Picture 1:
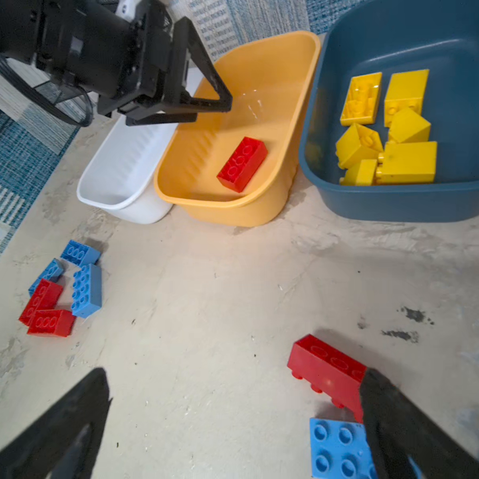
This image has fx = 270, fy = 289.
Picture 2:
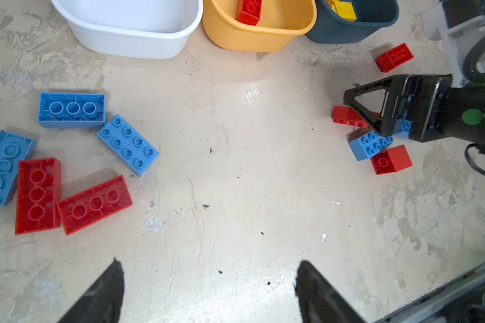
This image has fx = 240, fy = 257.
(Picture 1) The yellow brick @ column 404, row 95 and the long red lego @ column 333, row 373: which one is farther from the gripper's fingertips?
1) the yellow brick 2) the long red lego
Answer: 1) the yellow brick
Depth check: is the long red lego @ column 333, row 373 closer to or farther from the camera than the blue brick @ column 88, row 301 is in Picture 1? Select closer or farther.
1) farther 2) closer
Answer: 2) closer
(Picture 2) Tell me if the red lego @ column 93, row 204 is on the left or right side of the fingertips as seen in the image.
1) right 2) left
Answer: 2) left
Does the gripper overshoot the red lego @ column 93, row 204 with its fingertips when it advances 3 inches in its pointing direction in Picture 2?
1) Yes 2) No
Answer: 2) No
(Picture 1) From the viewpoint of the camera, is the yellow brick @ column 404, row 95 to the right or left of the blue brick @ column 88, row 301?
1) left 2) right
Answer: 2) right
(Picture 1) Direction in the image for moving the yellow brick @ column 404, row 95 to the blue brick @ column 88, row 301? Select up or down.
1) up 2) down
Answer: 2) down
